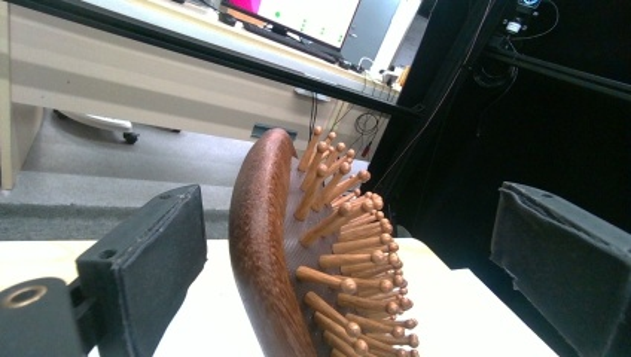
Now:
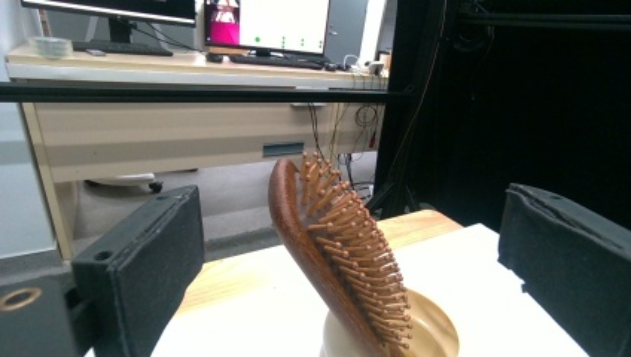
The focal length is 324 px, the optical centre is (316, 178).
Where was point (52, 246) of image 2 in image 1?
out of view
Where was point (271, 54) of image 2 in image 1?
[288, 34]
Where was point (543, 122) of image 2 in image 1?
[541, 177]
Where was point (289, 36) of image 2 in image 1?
[311, 20]
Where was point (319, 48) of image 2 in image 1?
[337, 42]
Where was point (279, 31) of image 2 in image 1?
[302, 12]
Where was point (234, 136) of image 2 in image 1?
[226, 106]
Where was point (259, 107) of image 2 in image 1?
[261, 84]
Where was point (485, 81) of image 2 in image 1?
[495, 121]
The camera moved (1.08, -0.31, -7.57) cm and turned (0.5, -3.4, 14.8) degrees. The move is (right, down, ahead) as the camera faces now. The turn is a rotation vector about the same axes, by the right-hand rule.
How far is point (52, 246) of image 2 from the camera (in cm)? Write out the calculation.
Match in image 1: out of view, so can't triangulate
Depth by eye ≈ 118.5 cm
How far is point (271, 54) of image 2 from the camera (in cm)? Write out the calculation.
Match in image 1: (288, 34)
Lens distortion: small
With the camera's turn undone = (288, 34) rotated by (-0.5, 3.4, -14.8) degrees = (272, 48)
Parallax in y = 48 − 54 = -6 px, too small to triangulate
Depth by eye ≈ 165.5 cm
